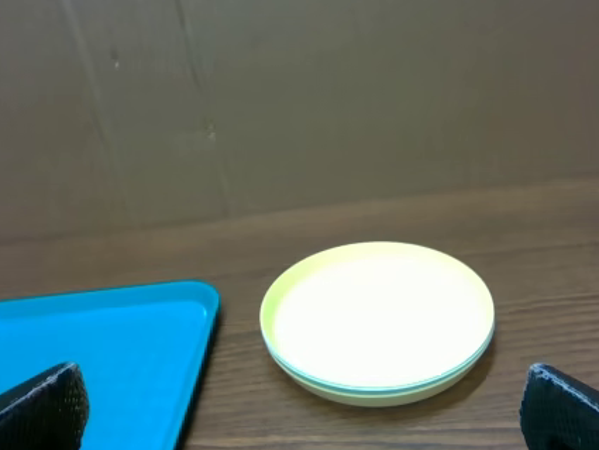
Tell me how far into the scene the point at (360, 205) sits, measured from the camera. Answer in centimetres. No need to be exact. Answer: 62 cm
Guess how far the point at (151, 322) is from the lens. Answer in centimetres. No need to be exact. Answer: 45 cm
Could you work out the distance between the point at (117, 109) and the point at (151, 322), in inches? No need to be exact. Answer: 12 in
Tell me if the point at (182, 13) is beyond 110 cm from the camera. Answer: nope
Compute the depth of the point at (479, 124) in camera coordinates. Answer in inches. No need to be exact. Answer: 23 in
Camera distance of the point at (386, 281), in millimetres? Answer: 421 mm
